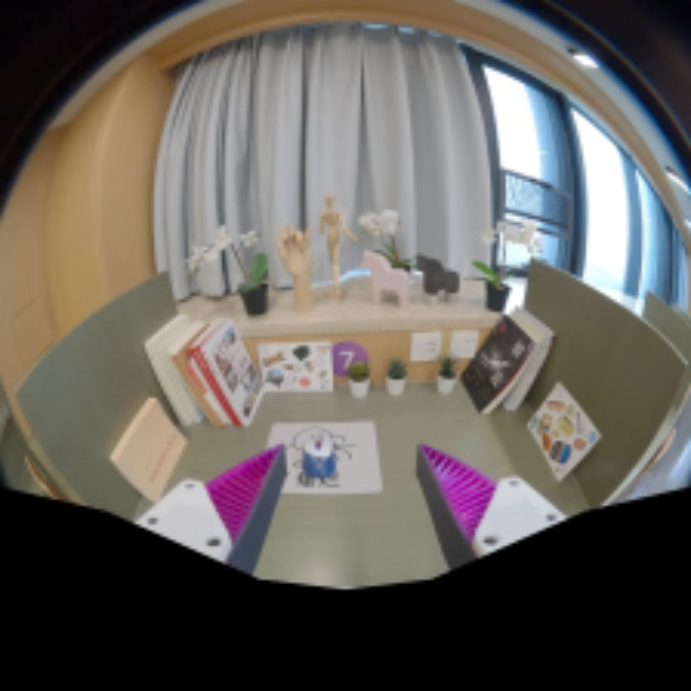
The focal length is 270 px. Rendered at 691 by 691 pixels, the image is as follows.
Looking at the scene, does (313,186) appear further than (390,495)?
Yes

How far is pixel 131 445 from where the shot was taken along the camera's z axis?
15.75 inches

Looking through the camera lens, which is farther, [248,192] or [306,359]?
[248,192]

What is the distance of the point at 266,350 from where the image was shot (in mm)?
744

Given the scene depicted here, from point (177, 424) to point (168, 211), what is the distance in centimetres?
81.5

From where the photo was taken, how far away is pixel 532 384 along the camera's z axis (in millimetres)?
637

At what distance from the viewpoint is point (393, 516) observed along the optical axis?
42.7 centimetres

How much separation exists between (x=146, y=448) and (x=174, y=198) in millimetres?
917

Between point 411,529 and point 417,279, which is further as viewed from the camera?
point 417,279

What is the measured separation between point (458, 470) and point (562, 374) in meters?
0.622

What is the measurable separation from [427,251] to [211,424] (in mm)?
965

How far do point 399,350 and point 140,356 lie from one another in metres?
0.685

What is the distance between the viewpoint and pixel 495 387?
631 millimetres

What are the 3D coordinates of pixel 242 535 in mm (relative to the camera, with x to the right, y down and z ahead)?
(-37, 67, 72)

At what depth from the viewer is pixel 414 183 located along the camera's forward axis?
2.824 feet

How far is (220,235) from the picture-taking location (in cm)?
61.8

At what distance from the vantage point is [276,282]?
97.1 centimetres

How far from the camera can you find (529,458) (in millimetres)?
490

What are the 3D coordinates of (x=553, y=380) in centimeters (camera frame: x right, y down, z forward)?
(53.8, 9.4, 53.9)

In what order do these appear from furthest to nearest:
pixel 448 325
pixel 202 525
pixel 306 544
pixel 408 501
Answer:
1. pixel 448 325
2. pixel 408 501
3. pixel 306 544
4. pixel 202 525

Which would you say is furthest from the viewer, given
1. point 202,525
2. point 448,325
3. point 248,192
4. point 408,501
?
point 248,192

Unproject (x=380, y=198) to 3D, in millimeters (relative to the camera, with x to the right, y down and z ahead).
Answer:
(132, -552, 914)

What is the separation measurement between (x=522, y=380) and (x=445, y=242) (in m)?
0.602
